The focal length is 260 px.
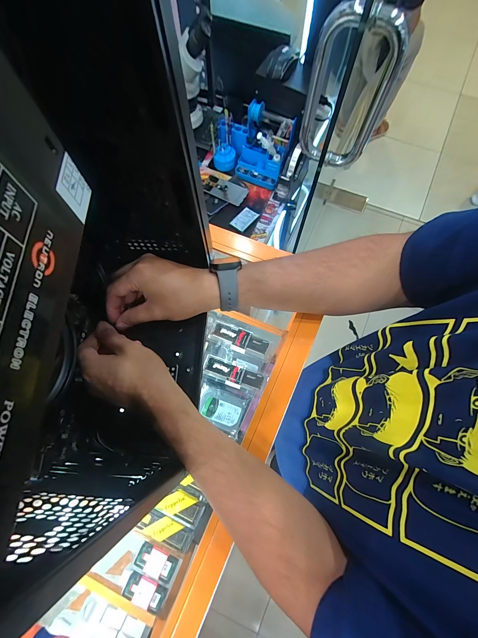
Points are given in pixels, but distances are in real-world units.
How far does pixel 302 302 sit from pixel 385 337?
0.099 metres

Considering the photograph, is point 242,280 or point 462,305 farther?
point 242,280

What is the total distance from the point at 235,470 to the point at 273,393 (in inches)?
4.77

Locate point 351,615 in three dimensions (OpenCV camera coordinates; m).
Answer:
(0.083, 0.218, 0.165)

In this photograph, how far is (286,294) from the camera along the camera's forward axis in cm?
31.9

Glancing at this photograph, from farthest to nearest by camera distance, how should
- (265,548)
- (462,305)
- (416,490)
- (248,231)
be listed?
(248,231)
(462,305)
(265,548)
(416,490)

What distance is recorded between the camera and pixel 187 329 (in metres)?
0.365

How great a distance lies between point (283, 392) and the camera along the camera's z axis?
13.21 inches

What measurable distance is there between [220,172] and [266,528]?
3.486 feet

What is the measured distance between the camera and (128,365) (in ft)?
0.883

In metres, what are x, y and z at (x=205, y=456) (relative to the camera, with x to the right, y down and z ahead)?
(-0.032, 0.134, 0.237)

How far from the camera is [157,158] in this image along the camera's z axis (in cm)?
23.6

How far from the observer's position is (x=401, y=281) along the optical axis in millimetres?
317

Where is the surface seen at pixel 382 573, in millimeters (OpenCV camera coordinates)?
(104, 185, 167)

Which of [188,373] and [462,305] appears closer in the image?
[462,305]

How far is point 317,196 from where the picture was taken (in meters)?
1.917

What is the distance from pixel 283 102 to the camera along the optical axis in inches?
34.63

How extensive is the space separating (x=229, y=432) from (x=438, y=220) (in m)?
0.673

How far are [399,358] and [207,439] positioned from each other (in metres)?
0.203

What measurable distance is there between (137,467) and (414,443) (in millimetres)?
287

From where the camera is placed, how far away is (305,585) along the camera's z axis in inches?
7.51

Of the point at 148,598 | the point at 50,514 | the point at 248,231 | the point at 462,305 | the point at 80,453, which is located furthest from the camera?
the point at 248,231
